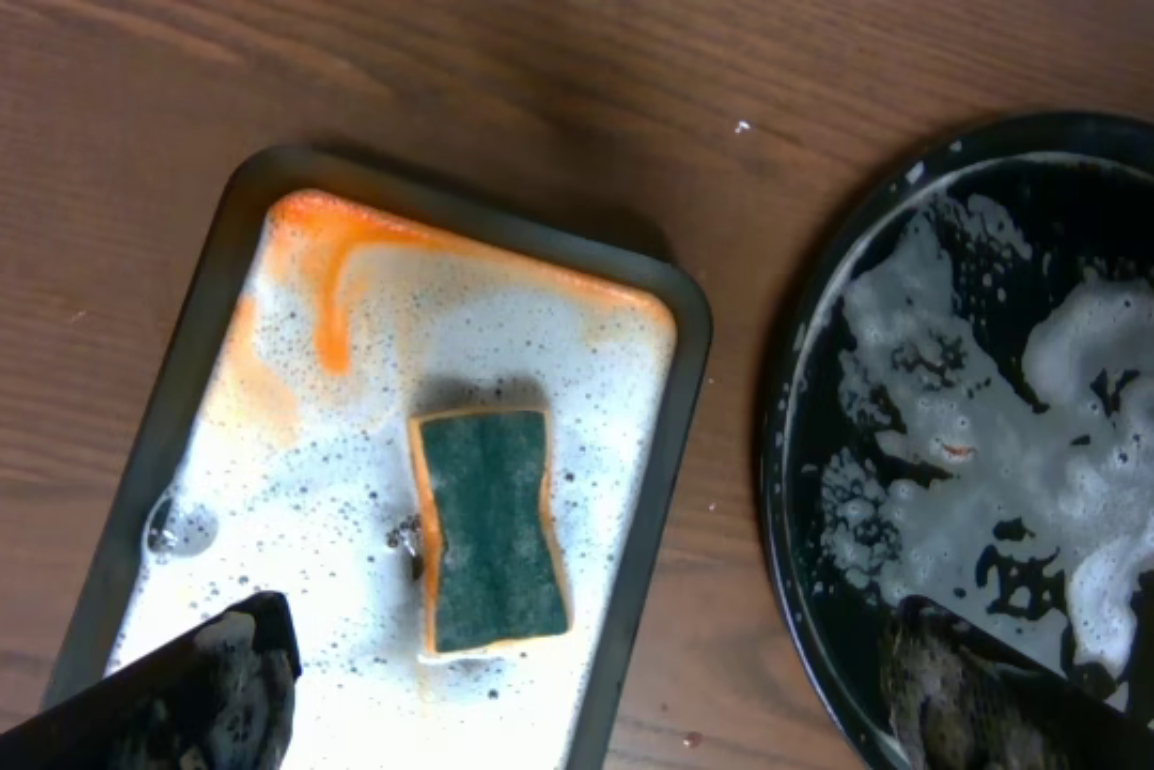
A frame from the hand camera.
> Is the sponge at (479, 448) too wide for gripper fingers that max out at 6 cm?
no
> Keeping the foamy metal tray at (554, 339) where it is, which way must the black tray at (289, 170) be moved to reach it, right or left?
right
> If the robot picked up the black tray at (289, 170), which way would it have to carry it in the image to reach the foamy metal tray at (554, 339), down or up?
down
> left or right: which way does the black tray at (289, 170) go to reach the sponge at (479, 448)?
right
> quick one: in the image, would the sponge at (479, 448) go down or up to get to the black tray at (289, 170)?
up
